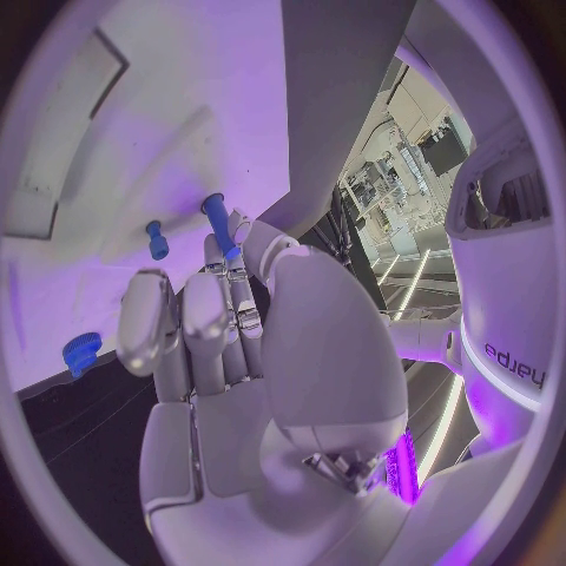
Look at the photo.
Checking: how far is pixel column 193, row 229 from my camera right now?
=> 0.135 metres
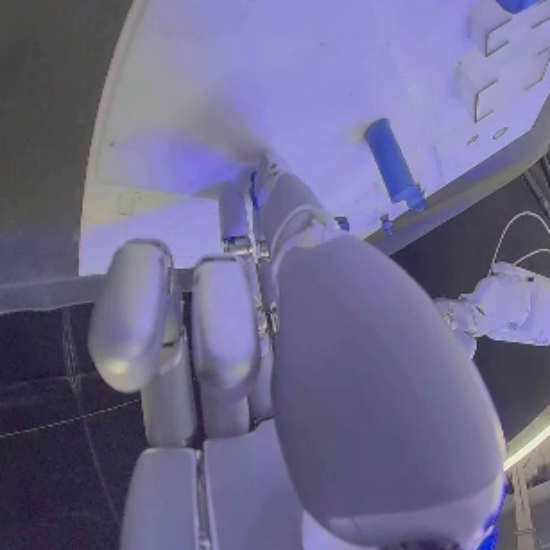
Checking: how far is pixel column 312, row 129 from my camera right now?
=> 0.131 metres
